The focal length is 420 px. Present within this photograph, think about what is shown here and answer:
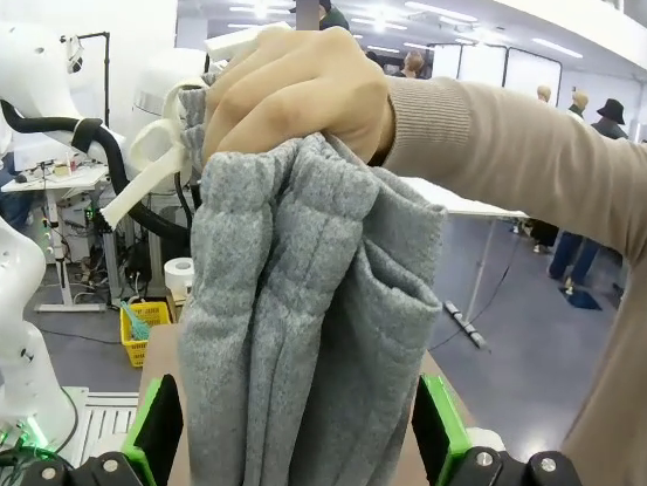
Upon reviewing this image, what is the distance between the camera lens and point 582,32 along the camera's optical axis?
161.28 inches

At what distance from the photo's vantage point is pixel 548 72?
15.384ft

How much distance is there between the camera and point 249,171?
100 millimetres

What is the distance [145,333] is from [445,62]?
5721 millimetres

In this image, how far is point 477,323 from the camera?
263.4cm

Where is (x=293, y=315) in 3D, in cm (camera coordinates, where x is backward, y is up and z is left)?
(-10.2, -1.8, 0.7)

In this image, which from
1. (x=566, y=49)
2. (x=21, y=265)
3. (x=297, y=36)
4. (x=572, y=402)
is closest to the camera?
(x=297, y=36)

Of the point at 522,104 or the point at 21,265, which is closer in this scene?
the point at 522,104

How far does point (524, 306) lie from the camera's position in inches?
114.39

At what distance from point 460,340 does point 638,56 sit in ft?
16.422

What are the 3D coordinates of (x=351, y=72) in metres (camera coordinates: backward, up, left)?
(-0.182, 0.077, -0.013)

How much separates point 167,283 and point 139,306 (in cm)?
27.2

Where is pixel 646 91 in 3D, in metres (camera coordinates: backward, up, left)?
(-5.009, 2.447, -5.094)

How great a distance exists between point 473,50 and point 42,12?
5.245m

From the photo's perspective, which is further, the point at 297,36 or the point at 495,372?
the point at 495,372

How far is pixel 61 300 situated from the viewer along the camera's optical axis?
2.346 meters

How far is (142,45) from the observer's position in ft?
11.028

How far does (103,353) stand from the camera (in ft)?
6.549

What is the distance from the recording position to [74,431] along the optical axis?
0.713 metres

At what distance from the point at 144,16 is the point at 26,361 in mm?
3682

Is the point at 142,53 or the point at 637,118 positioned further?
the point at 637,118

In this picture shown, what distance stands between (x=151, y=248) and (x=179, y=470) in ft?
6.233

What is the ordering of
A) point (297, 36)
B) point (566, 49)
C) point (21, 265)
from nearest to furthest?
point (297, 36) < point (21, 265) < point (566, 49)
